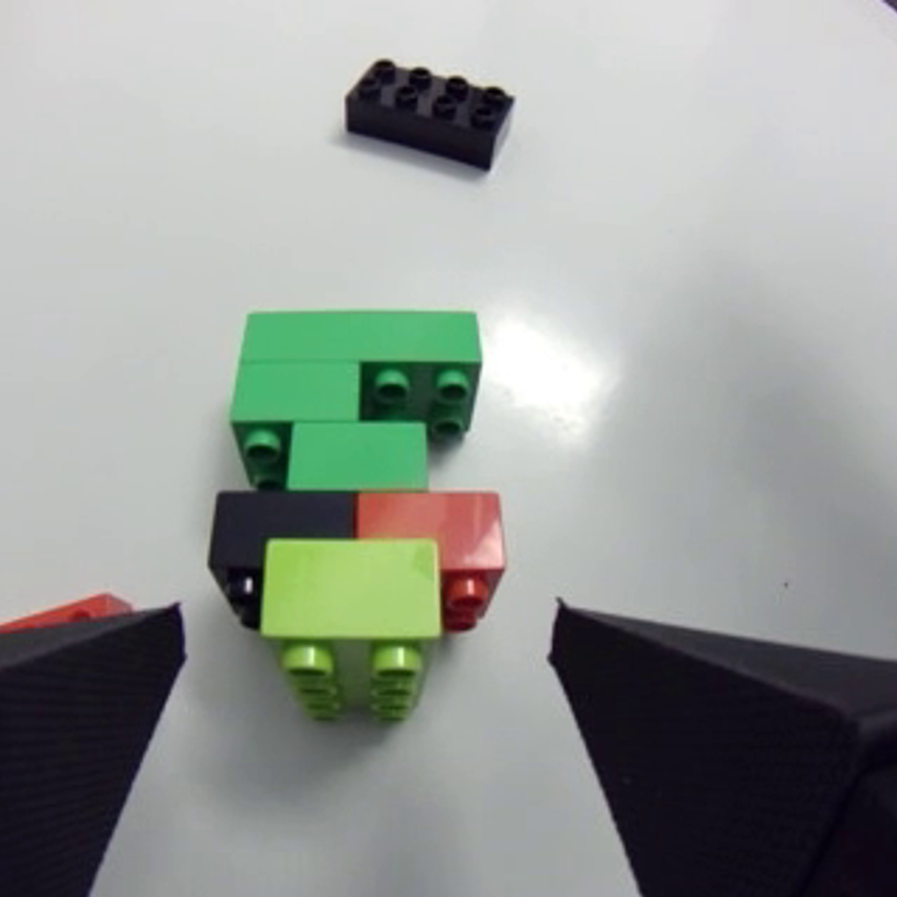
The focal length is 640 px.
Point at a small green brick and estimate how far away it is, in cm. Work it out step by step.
Location: (351, 458)
Opposite edges: (290, 455), (427, 455)
Size in the image = 427 - 290 = 137 px
Real size ~ 3.2 cm
Distance = focal length * real size / size in the image = 640 * 3.2 / 137 = 14.9 cm
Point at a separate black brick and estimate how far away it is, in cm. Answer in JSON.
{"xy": [421, 110], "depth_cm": 22.2}
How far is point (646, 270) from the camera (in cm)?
21.4
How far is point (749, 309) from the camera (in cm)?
20.8
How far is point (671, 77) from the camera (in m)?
0.266
